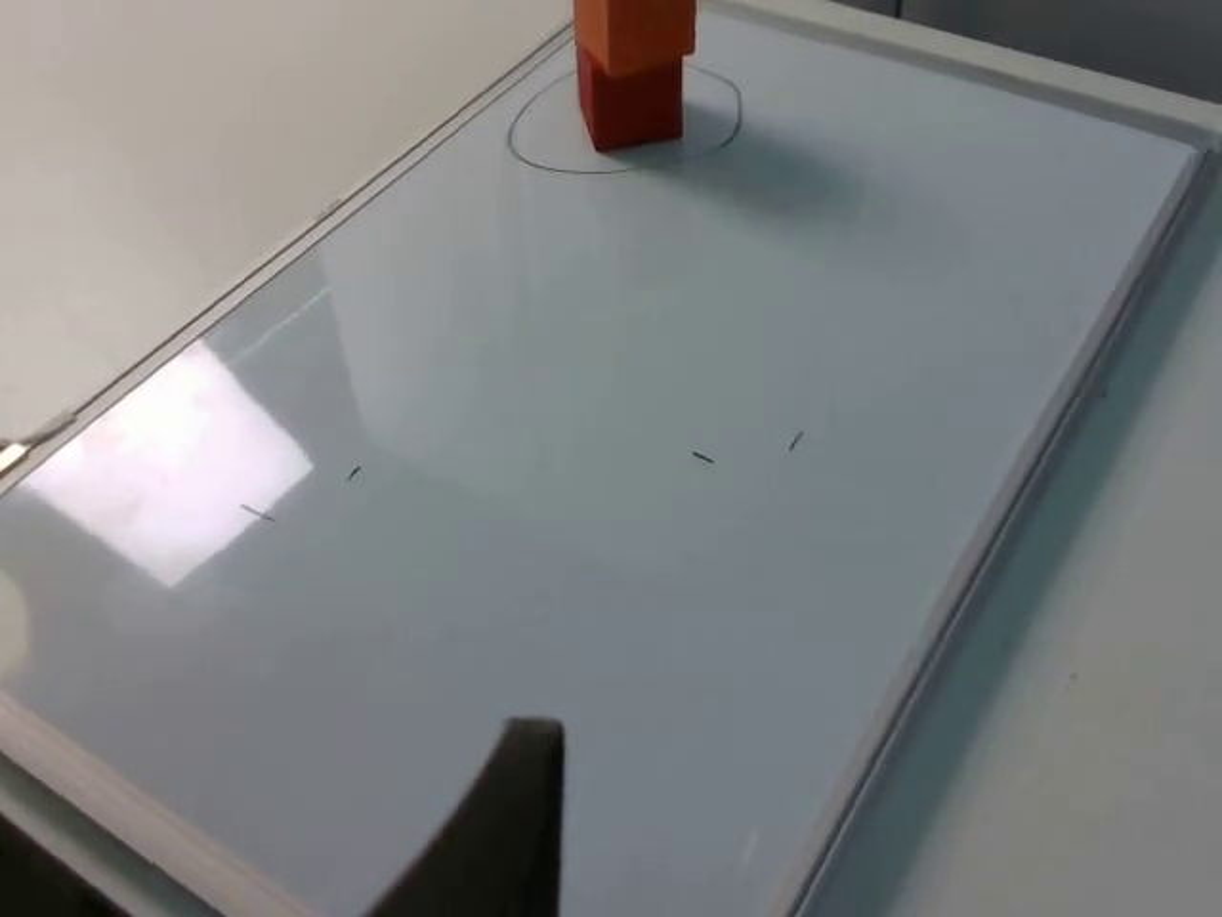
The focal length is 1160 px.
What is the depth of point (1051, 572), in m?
0.462
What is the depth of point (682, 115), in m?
0.650
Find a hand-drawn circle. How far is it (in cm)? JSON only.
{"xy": [548, 138], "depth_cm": 66.8}
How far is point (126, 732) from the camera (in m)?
0.425
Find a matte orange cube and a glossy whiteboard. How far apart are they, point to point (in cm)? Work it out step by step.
Matte orange cube: pixel (634, 37), depth ≈ 59.6 cm
Glossy whiteboard: pixel (634, 449), depth ≈ 50.7 cm
Difference across the image ≈ 21.3 cm
Depth difference = 59.6 - 50.7 = 8.9 cm
Total distance = √(difference across the image² + depth difference²) = √(21.3² + 8.9²) = 23.1 cm
